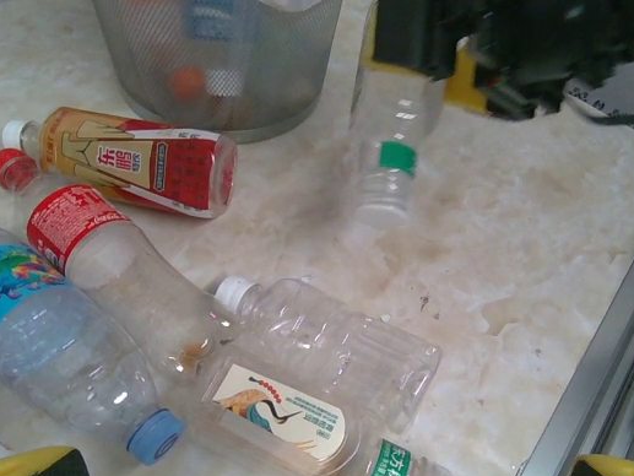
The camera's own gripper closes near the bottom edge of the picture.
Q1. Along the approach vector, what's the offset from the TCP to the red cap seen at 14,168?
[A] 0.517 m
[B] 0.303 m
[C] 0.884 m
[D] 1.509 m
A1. B

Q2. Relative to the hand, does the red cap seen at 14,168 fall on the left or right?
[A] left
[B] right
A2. A

